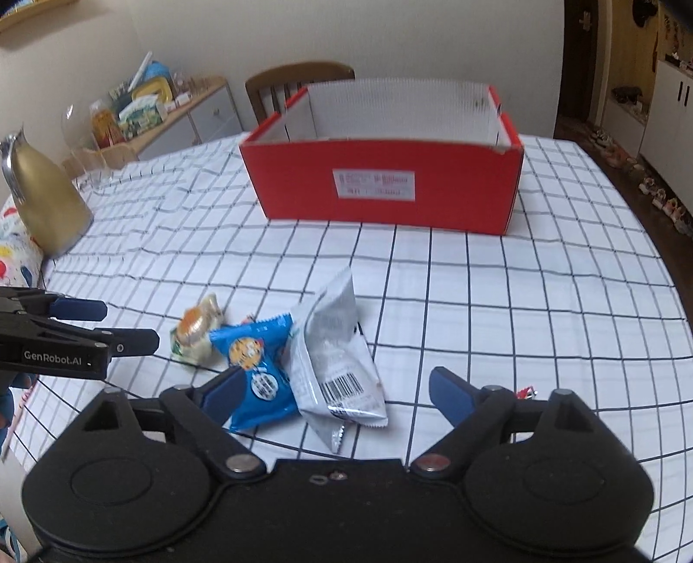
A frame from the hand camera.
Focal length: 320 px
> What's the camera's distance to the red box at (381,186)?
30.2 cm
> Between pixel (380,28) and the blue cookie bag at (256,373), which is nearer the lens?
The blue cookie bag at (256,373)
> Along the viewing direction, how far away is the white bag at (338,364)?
22.1 cm
